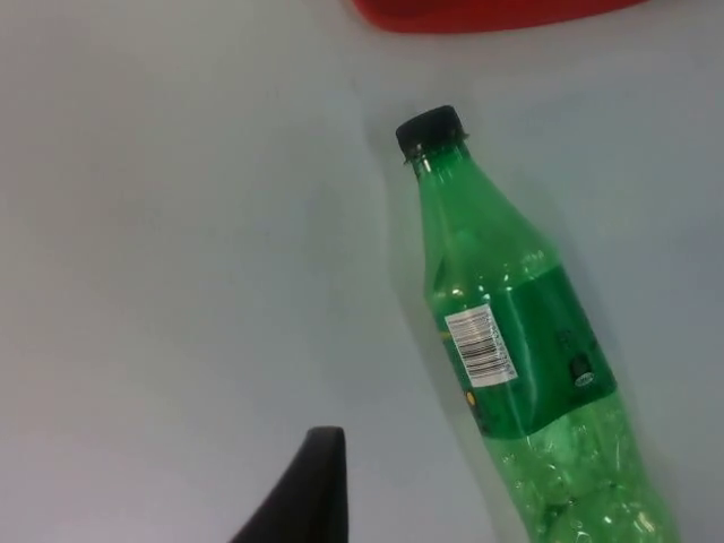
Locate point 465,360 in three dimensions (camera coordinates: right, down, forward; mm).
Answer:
(43, 33, 300)

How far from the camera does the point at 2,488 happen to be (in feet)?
1.061

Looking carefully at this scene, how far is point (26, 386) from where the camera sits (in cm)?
32.5

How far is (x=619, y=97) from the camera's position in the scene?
0.353 meters

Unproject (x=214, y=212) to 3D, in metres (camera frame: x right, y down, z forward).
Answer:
(-0.073, -0.034, 0.333)

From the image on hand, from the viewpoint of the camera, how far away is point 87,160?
1.076 feet

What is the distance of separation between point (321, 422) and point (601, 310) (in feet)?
0.492

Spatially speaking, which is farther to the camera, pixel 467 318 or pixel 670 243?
pixel 670 243

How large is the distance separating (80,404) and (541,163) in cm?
25.0

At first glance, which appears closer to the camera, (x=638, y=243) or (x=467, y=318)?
(x=467, y=318)

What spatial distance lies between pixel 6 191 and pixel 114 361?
0.305 feet

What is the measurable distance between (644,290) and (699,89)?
4.19 inches

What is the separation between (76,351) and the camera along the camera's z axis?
0.327 metres

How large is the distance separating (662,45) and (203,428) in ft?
0.976

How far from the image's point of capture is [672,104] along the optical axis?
35.5cm

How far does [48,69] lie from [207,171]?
3.40 inches

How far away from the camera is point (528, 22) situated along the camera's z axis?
0.337 metres

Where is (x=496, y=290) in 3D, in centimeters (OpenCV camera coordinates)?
(5.4, 0.3, 29.1)

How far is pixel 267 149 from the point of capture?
13.21 inches

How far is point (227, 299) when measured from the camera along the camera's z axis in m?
0.333
